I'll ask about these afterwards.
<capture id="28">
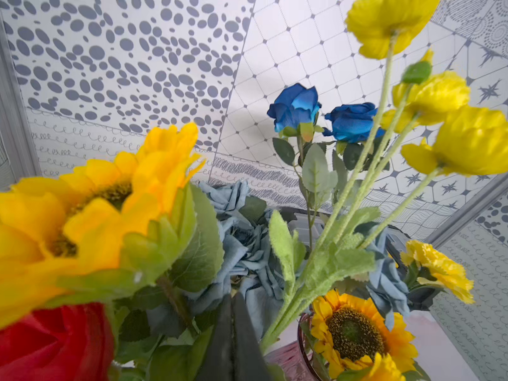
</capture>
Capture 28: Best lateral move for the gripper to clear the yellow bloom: left.
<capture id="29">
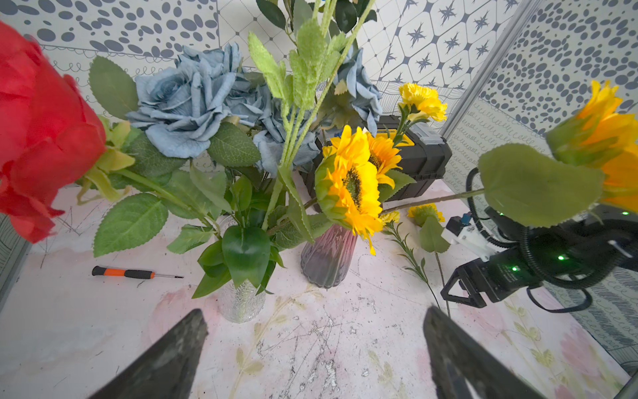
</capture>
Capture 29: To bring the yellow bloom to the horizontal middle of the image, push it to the left.
